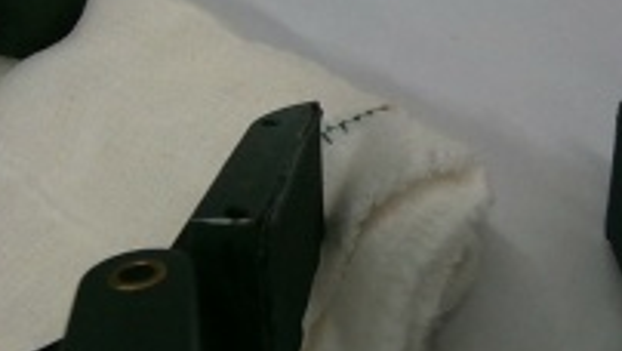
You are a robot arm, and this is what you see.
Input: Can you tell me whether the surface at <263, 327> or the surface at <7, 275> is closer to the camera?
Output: Of the surface at <263, 327> and the surface at <7, 275>, nearest the camera position is the surface at <263, 327>.
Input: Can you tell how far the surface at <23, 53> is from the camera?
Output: In camera coordinates, the surface at <23, 53> has a depth of 6.0 inches.
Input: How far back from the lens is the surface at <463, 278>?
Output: From the lens, the surface at <463, 278> is about 4.0 inches away.
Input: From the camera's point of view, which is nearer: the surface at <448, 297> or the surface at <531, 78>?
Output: Looking at the surface at <448, 297> and the surface at <531, 78>, the camera sits closer to the surface at <448, 297>.
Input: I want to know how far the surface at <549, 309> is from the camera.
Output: The surface at <549, 309> sits 4.2 inches from the camera.
